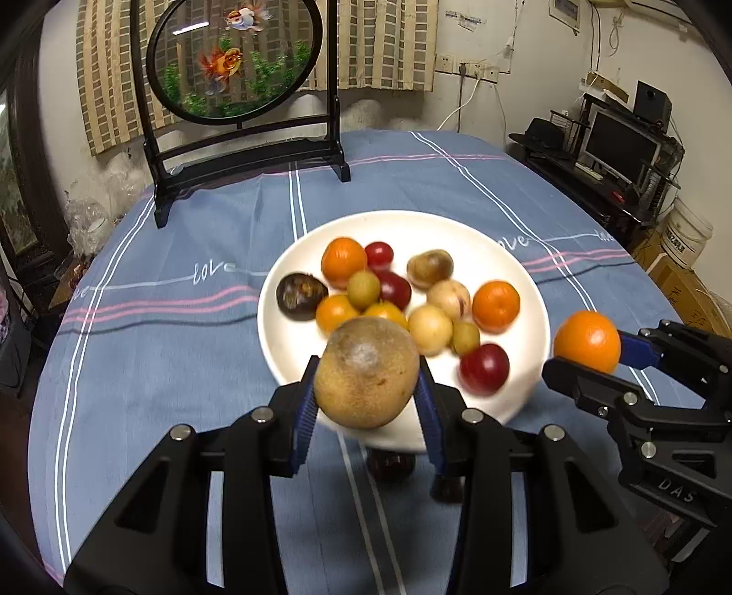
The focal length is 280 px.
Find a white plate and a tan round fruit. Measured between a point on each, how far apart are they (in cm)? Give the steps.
White plate: pixel (288, 343), depth: about 22.1 cm
Tan round fruit: pixel (367, 370), depth: about 8.7 cm
Difference in the image plane: about 6.6 cm
Depth difference = 22.1 - 8.7 = 13.4 cm
Total distance = sqrt(difference in the image plane^2 + depth difference^2) = sqrt(6.6^2 + 13.4^2) = 14.9 cm
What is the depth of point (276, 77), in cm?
35.5
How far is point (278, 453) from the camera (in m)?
0.065
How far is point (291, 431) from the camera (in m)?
0.073
